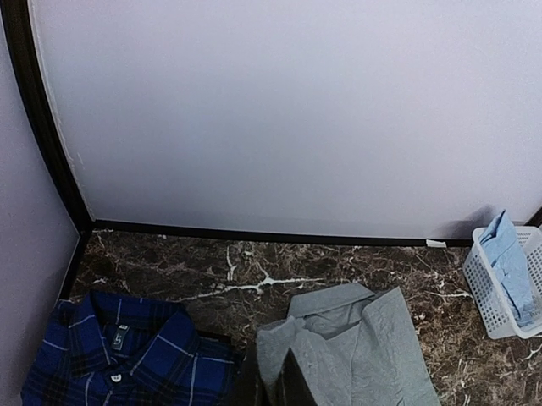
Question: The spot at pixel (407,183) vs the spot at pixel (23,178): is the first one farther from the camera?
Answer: yep

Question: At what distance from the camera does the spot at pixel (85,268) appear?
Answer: The camera is 458 mm from the spot at pixel (85,268).

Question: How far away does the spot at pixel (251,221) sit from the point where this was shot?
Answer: Its depth is about 566 mm.

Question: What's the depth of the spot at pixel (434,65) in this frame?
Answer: Close to 337 mm.

